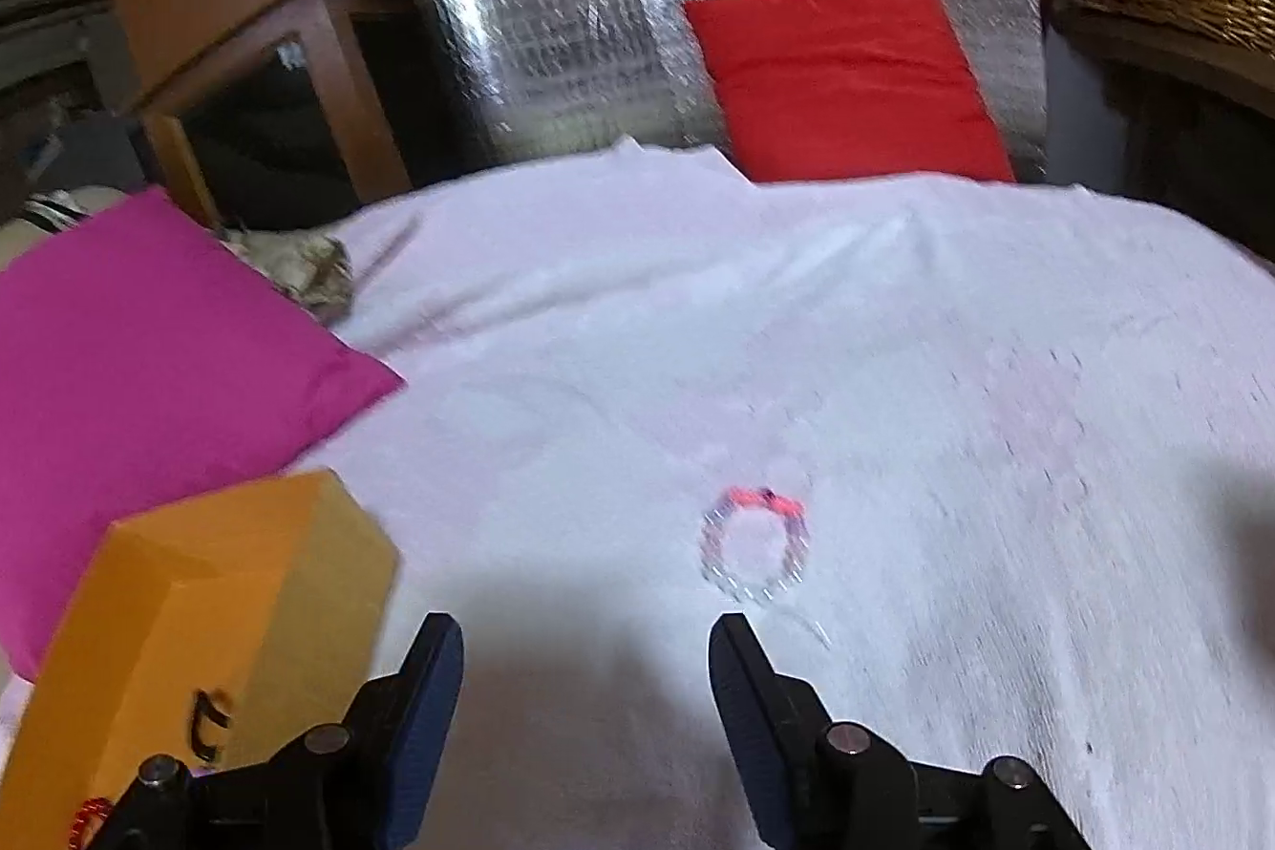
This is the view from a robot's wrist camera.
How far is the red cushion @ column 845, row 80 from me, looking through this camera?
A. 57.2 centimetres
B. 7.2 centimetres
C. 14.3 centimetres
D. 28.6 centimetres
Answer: A
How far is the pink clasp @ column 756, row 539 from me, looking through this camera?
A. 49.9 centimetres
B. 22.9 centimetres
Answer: B
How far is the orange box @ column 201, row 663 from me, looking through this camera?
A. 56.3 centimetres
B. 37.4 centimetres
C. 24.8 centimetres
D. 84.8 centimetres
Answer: C
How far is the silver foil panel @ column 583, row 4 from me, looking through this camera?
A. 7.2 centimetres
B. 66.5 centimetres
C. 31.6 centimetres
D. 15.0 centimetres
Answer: B
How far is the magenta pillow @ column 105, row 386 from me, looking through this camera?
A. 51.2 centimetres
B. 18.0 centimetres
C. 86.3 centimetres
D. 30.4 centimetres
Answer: D
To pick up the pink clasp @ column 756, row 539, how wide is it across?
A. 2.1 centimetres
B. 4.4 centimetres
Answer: B
